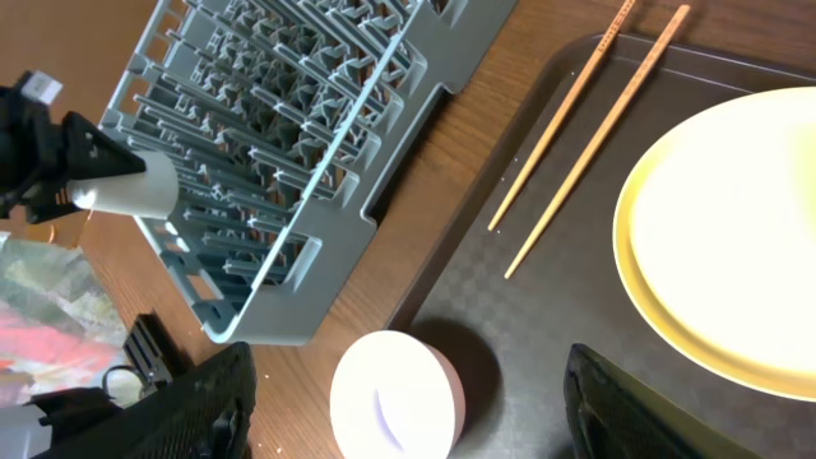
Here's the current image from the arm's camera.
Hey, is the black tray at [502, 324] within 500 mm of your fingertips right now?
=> yes
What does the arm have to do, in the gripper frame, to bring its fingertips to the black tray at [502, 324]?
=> 0.080 m right, 0.143 m down and 0.206 m forward
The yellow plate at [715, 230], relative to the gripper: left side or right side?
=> right
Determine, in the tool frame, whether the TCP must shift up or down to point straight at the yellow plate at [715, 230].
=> down
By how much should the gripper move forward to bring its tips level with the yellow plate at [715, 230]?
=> 0.179 m
